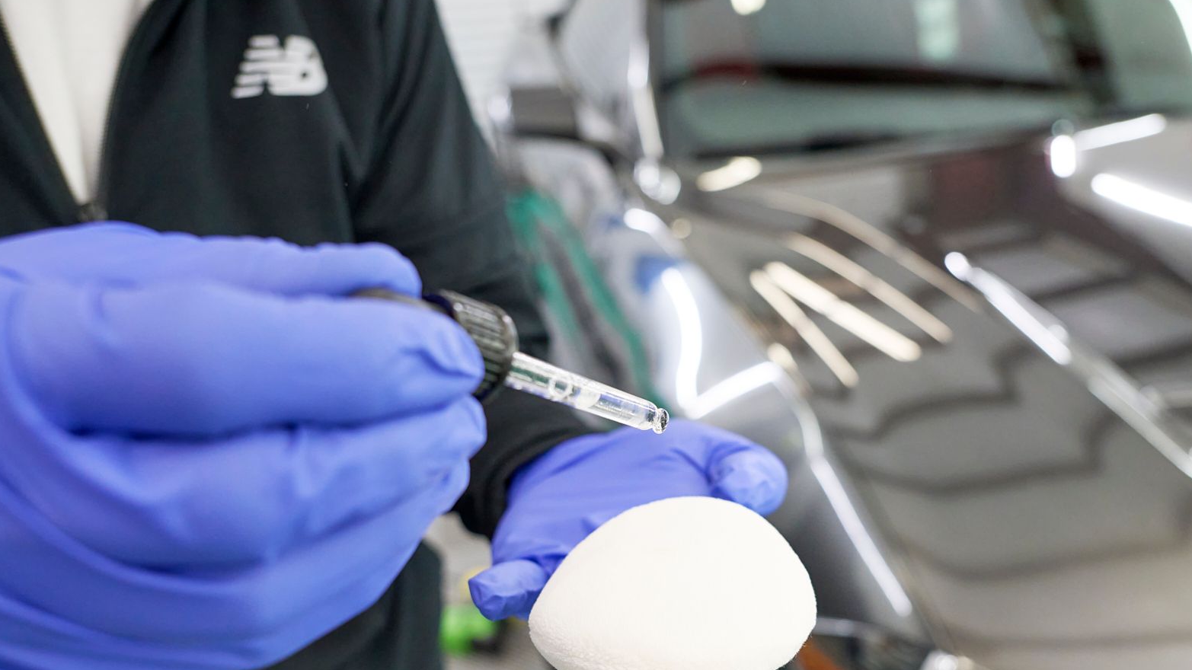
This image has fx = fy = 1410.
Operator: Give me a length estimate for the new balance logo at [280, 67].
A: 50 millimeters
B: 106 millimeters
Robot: A
